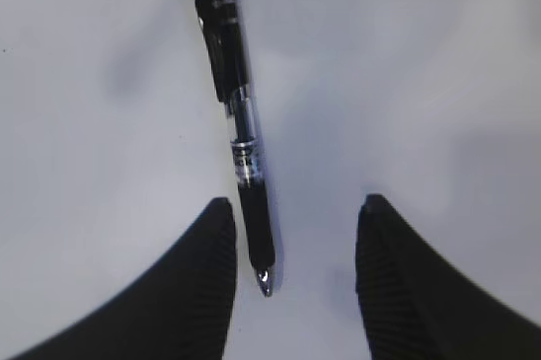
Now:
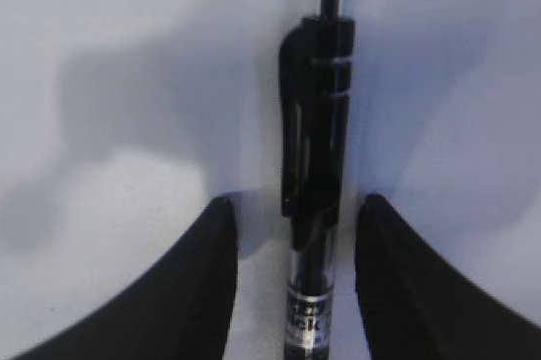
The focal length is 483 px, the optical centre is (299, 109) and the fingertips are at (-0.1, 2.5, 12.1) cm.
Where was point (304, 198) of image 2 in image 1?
[226, 83]
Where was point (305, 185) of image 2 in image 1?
[225, 76]
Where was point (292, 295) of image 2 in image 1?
[233, 146]
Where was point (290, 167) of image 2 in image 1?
[214, 71]
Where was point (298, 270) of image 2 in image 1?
[234, 129]
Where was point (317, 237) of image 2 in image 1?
[237, 106]
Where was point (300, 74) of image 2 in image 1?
[208, 14]
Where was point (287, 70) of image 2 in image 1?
[200, 13]
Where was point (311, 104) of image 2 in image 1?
[217, 29]
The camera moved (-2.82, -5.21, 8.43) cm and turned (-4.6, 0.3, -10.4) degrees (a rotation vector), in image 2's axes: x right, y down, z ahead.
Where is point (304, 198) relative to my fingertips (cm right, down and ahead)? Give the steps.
Same point in image 1: (226, 83)
Lens distortion: small
Without the rotation = (226, 83) rotated by (4.6, -0.3, 10.4) degrees = (232, 31)
Parallax in y = 31 − 198 = -167 px
Pixels from centre = 31 − 109 = -78 px
Depth = (focal length × move down − pixels from centre × move ahead) / parallax = (483 × (-5.21) − (-78) × 8.43) / (-167) = (-2516.43 − (-657.54)) / (-167) = -1858.89 / (-167) = 11.1 cm
Right of the camera = (x − centre x) × depth / focal length = (304 − 299) × 11.1 / 483 = 0.1 cm
Down from the camera = (y − centre y) × depth / focal length = (198 − 109) × 11.1 / 483 = 2.0 cm
From the fingertips = (right, down, depth) − fingertips = (0.1, 2.0, 11.1) − (-0.1, 2.5, 12.1) = (0.2, -0.5, -1.0) cm
Between the fingers? yes
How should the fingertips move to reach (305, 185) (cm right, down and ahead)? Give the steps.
Same point in image 1: (225, 76)
Lens distortion: small
Without the rotation = (225, 76) rotated by (4.6, -0.3, 10.4) degrees = (232, 24)
Parallax in y = 24 − 185 = -161 px
Pixels from centre = 24 − 109 = -85 px
Depth = (focal length × move down − pixels from centre × move ahead) / parallax = (483 × (-5.21) − (-85) × 8.43) / (-161) = (-2516.43 − (-716.55)) / (-161) = -1799.88 / (-161) = 11.2 cm
Right of the camera = (x − centre x) × depth / focal length = (305 − 299) × 11.2 / 483 = 0.1 cm
Down from the camera = (y − centre y) × depth / focal length = (185 − 109) × 11.2 / 483 = 1.8 cm
From the fingertips = (right, down, depth) − fingertips = (0.1, 1.8, 11.2) − (-0.1, 2.5, 12.1) = (0.2, -0.7, -0.9) cm
Between the fingers? maybe
